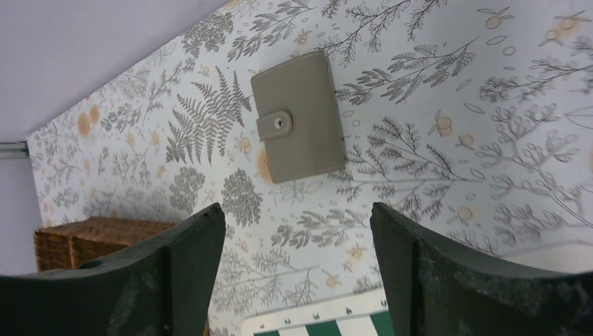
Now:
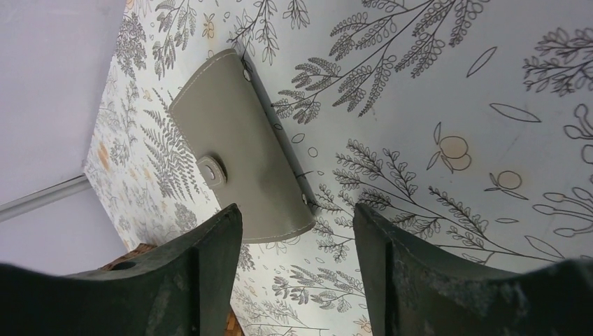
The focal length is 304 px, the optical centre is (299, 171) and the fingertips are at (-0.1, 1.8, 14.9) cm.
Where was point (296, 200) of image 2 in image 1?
[339, 149]
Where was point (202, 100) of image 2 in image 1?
[290, 77]
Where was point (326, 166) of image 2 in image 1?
[363, 132]
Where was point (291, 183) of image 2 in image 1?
[337, 140]
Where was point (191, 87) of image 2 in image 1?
[282, 67]
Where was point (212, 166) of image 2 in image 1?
[284, 118]
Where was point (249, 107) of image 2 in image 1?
[325, 88]
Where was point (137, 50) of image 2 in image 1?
[215, 37]
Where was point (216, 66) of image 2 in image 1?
[309, 59]
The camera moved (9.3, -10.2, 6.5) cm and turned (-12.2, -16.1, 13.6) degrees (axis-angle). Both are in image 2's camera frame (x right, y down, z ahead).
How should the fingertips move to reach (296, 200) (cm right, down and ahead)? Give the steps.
Match in image 1: (339, 149)
Lens distortion: small
With the camera's turn undone = (339, 149) rotated by (12.2, 16.1, -13.6) degrees = (420, 56)
Parallax in y = 56 - 200 = -144 px
Pixels from centre = 56 - 171 = -115 px
Depth = (focal length * move down - pixels from centre * move ahead) / parallax = (304 * (-10.2) - (-115) * 6.5) / (-144) = (-3100.8 - (-747.5)) / (-144) = -2353.3 / (-144) = 16.3 cm
Right of the camera = (x - centre x) * depth / focal length = (296 - 299) * 16.3 / 304 = -0.2 cm
Down from the camera = (y - centre y) * depth / focal length = (200 - 171) * 16.3 / 304 = 1.6 cm
Offset = (right, down, depth) - fingertips = (-0.2, 1.6, 16.3) - (-0.1, 1.8, 14.9) = (-0.1, -0.2, 1.4) cm
Is that point where the fingertips would close? maybe
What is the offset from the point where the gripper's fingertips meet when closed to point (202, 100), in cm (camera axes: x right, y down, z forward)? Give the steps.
Match in image 1: (290, 77)
Lens distortion: small
With the camera's turn undone = (290, 77) rotated by (12.2, 16.1, -13.6) degrees = (347, -8)
Parallax in x = 347 - 202 = 145 px
Pixels from centre = 347 - 299 = 48 px
Depth = (focal length * move right - pixels from centre * move ahead) / parallax = (304 * 9.3 - 48 * 6.5) / 145 = (2827.2 - 312) / 145 = 2515.2 / 145 = 17.3 cm
Right of the camera = (x - centre x) * depth / focal length = (202 - 299) * 17.3 / 304 = -5.5 cm
Down from the camera = (y - centre y) * depth / focal length = (100 - 171) * 17.3 / 304 = -4.0 cm
Offset = (right, down, depth) - fingertips = (-5.5, -4.0, 17.3) - (-0.1, 1.8, 14.9) = (-5.4, -5.8, 2.4) cm
Is that point where the fingertips would close? no
